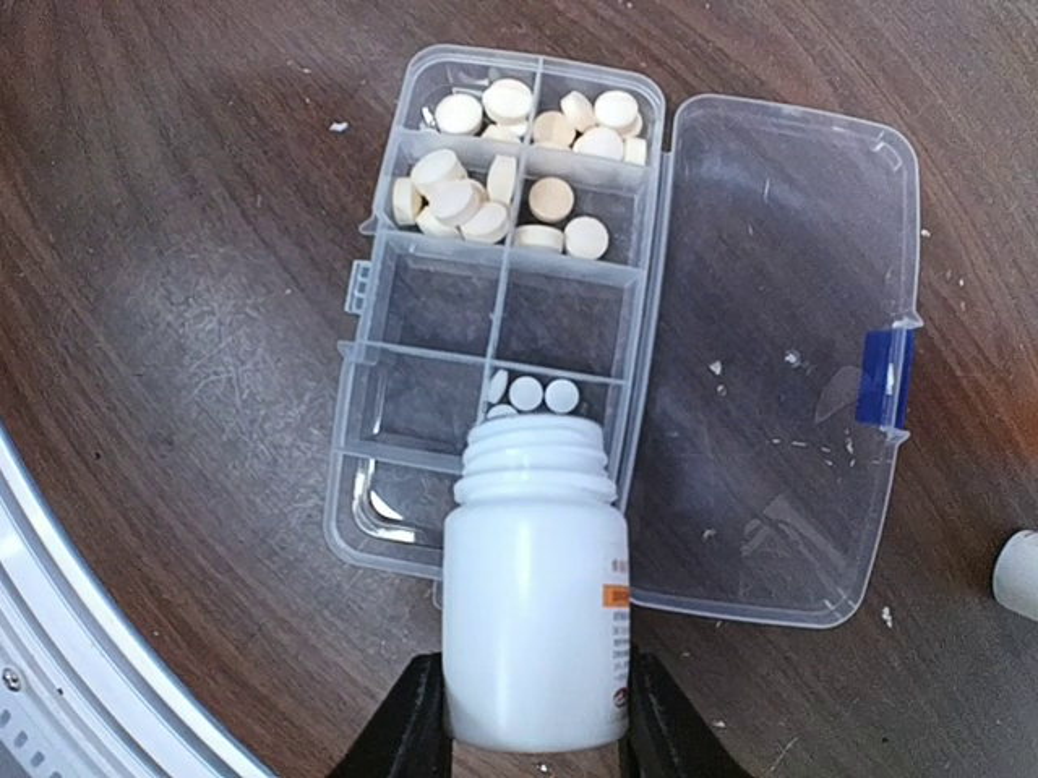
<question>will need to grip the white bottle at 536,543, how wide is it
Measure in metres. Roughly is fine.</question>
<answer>My estimate is 0.03 m.</answer>
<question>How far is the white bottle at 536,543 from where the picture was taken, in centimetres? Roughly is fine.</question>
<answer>Close to 8 cm.</answer>
